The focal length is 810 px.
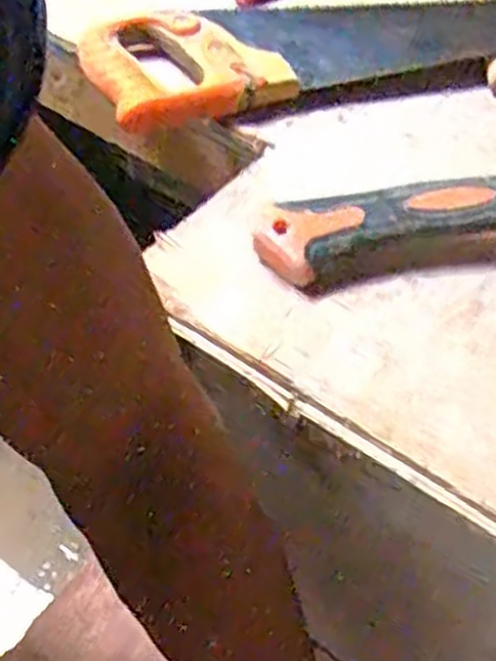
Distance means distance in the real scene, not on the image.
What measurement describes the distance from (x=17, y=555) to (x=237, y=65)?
1.05 m

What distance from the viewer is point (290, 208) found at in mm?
477

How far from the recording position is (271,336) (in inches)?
18.13

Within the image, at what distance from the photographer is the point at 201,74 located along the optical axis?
1.979ft

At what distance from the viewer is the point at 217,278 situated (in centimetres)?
48.5

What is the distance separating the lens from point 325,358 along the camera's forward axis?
450 mm

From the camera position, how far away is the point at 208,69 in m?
0.59

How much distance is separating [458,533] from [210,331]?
0.572 feet

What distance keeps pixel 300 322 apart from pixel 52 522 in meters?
1.02

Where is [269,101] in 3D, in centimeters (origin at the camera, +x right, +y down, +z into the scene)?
(1.6, -16.2, 58.6)

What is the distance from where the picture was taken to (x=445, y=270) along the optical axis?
1.616ft

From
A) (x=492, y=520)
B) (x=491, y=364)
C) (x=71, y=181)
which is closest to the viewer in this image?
(x=71, y=181)

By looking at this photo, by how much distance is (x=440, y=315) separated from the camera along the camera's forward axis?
47.0cm

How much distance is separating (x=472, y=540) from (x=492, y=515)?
1.6 cm

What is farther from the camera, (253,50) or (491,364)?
(253,50)

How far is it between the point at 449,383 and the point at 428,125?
9.40 inches

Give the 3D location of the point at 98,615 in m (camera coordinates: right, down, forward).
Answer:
(-0.114, 0.219, 0.619)

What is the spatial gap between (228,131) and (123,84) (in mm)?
80

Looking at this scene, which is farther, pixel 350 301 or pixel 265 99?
pixel 265 99

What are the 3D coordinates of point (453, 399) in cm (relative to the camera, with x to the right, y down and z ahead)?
(11.2, 3.7, 43.3)

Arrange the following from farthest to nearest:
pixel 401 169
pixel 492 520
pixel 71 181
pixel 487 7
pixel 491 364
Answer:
pixel 487 7 > pixel 401 169 > pixel 491 364 > pixel 492 520 > pixel 71 181

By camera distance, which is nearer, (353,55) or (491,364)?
(491,364)

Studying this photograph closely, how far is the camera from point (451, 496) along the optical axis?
15.46 inches
